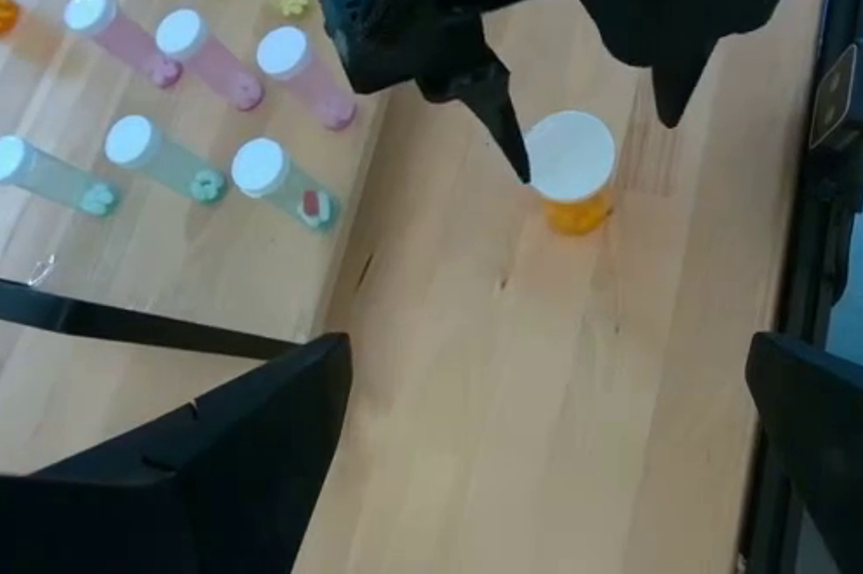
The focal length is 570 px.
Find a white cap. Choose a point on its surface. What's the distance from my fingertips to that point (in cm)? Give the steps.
Where the fingertips would meet: at (546, 364), depth ≈ 11.0 cm
White cap: at (571, 146), depth ≈ 27.4 cm
Ahead = object depth - fingertip depth = 27.4 - 11.0 = 16.4 cm
Right of the fingertips ≈ 2.8 cm
Down from the fingertips ≈ -7.7 cm
Straight-line distance = √(ahead² + right² + down²) = √(16.4² + 2.8² + (-7.7)²) = 18.3 cm
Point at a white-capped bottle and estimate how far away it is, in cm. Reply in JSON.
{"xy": [20, 166], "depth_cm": 29.0}
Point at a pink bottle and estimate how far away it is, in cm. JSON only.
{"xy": [188, 44], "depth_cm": 28.9}
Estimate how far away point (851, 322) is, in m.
1.01
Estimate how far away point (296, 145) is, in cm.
33.5
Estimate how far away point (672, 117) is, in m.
0.25
